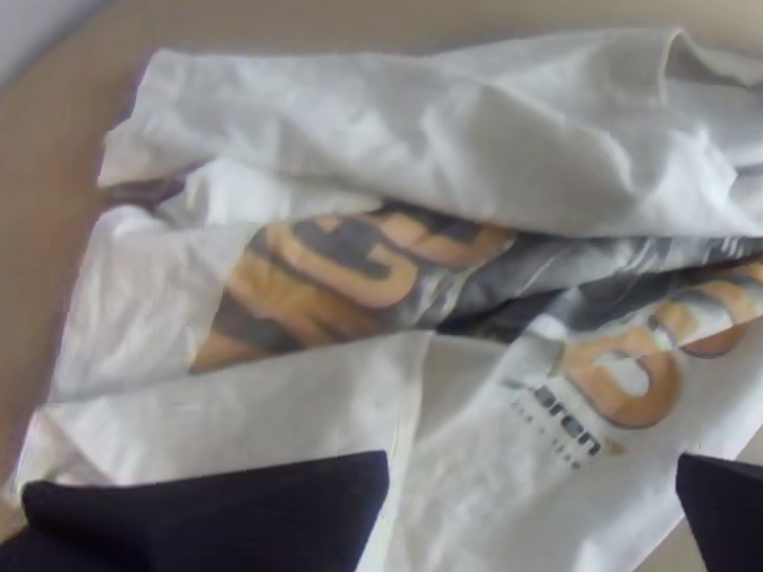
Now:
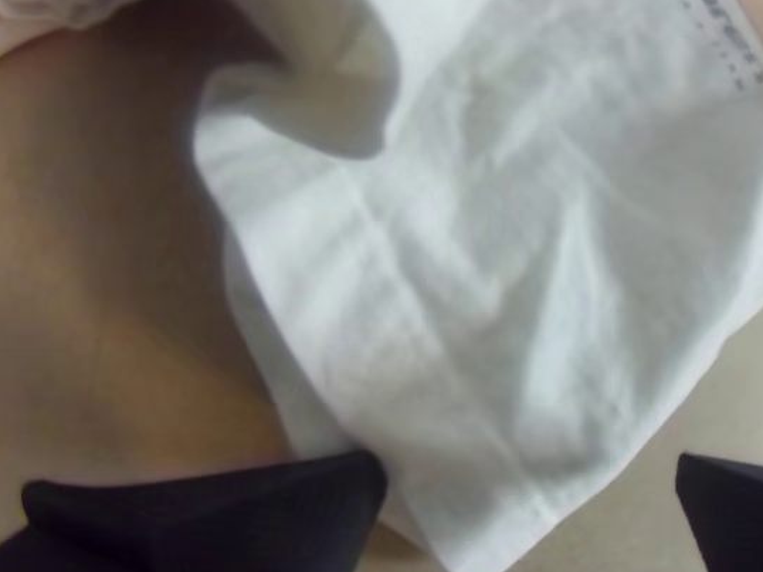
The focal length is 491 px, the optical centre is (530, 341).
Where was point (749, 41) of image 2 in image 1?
[584, 421]
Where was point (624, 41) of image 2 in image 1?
[486, 475]
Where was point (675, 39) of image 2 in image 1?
[522, 454]
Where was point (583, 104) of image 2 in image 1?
[467, 527]
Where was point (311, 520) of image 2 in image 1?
on the gripper
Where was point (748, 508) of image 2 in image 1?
on the gripper
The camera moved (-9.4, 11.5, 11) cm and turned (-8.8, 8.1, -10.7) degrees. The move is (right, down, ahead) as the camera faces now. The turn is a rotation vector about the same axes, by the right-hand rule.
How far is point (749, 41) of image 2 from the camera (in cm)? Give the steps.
Same point in image 1: (584, 421)
Lens distortion: too large to triangulate
Estimated depth ≈ 14.4 cm
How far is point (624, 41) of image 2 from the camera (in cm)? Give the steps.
Same point in image 1: (486, 475)
Lens distortion: too large to triangulate
Estimated depth ≈ 13.0 cm
